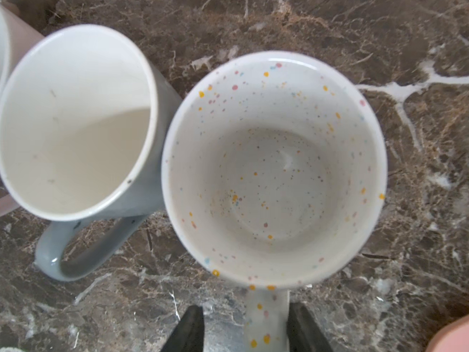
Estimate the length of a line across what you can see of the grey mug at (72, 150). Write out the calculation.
Real size ~ 8.1 cm
Edges: (16, 201), (160, 73)
Apparent size = sqrt((160 - 16)**2 + (201 - 73)**2) = 193 px
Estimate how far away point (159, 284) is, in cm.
19.5
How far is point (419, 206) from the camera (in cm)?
16.9
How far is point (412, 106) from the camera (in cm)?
17.7
